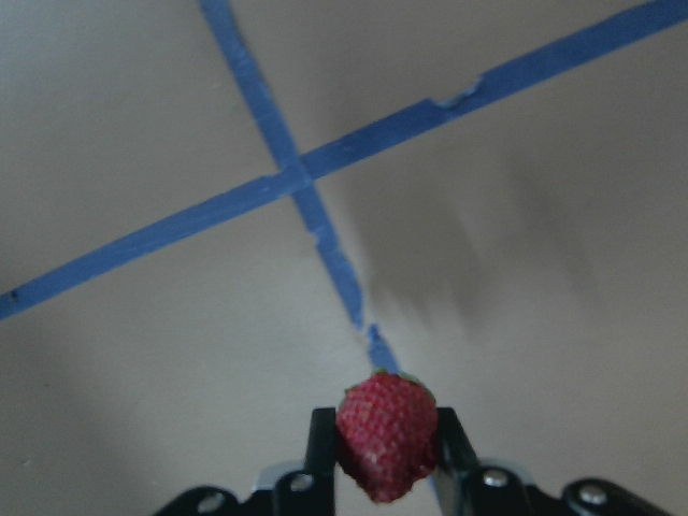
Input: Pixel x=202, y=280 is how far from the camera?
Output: 19.6 centimeters
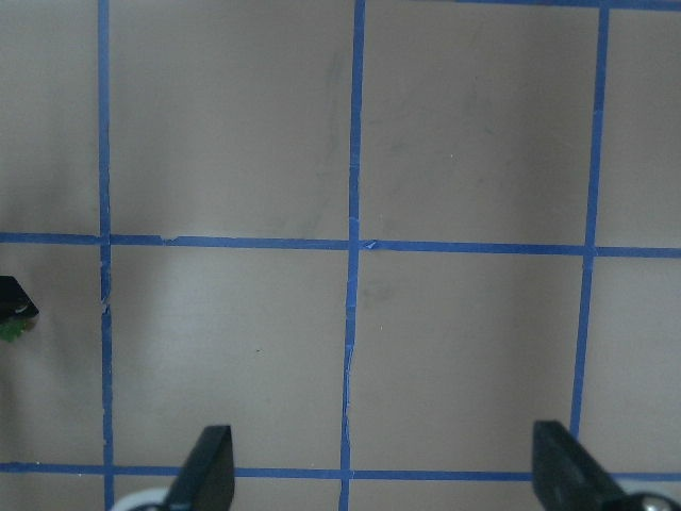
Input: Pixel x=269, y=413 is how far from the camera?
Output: 50.3 centimeters
